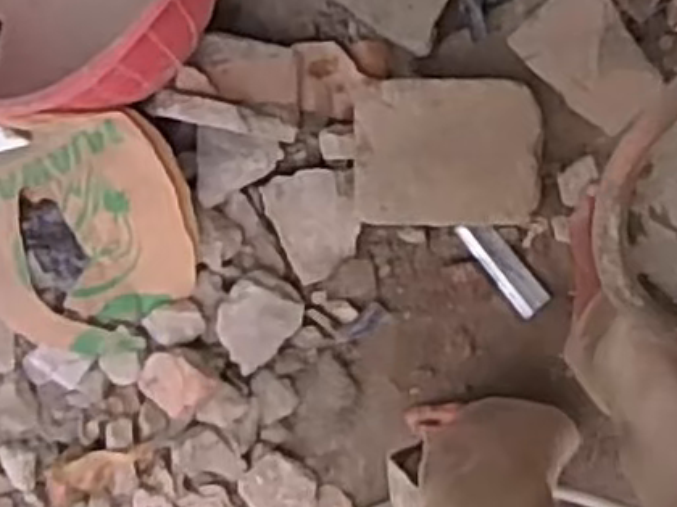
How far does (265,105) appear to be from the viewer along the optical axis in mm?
1501

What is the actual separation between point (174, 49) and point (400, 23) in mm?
309

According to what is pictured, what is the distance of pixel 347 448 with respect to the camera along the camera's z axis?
1.553 meters

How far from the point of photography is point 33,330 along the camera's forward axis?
153.4cm

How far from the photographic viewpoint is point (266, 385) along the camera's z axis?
1548 mm

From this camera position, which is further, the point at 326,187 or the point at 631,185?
the point at 326,187

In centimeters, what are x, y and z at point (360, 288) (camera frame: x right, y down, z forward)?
(3.2, 5.1, 154.3)

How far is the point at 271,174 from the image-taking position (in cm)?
153.4

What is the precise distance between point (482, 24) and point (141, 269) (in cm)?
57.9

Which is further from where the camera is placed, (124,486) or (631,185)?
(124,486)

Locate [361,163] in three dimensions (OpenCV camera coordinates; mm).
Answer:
(32, -123, 1458)

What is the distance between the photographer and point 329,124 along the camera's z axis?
1536 mm

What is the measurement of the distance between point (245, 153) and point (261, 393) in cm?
34.2

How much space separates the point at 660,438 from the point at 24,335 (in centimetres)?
96.7

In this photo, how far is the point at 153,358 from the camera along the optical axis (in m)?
1.516

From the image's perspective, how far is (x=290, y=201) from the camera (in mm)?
1523

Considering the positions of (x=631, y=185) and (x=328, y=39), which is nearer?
(x=631, y=185)

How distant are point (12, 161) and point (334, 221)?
1.486 feet

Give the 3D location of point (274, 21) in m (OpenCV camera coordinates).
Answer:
(-0.091, -0.333, 1.544)

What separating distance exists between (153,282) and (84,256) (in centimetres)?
10.0

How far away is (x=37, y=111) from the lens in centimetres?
139.2
